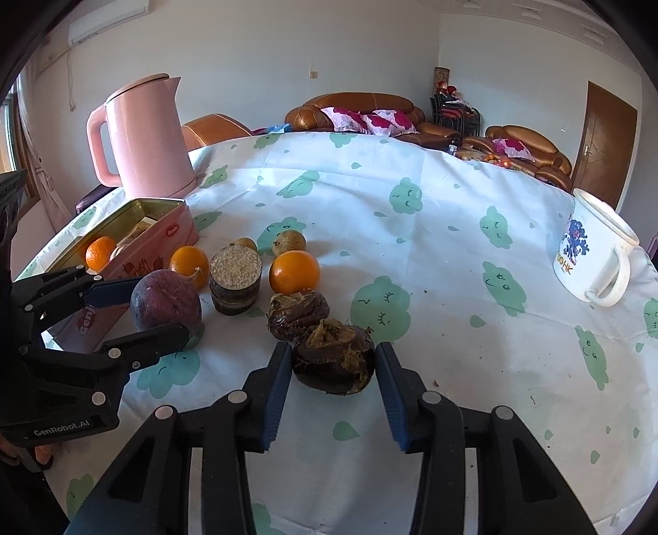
Operator: Is the pink electric kettle at (x=144, y=139) set back farther from the camera than the surface at (x=358, y=80)?
Robot: no
Operator: Who's farther from the camera here, the surface at (x=521, y=138) or the surface at (x=207, y=399)? Use a full sentence.
Robot: Between the surface at (x=521, y=138) and the surface at (x=207, y=399), the one lying at greater depth is the surface at (x=521, y=138).
Operator: In the actual world, the pink electric kettle at (x=144, y=139) is how far from the surface at (x=358, y=80)? Use a full sentence.
Robot: The pink electric kettle at (x=144, y=139) and the surface at (x=358, y=80) are 319.9 centimeters apart.
Operator: Does the surface at (x=427, y=258) or the surface at (x=357, y=307) sit farther from the camera? Use a full sentence.
Robot: Seen from the camera, of the surface at (x=427, y=258) and the surface at (x=357, y=307) the further one is the surface at (x=427, y=258).
Operator: delta depth the surface at (x=402, y=131) vs the surface at (x=484, y=213)? Use a full sentence.
Robot: The additional distance from the camera to the surface at (x=402, y=131), beyond the surface at (x=484, y=213), is 208.1 centimeters.
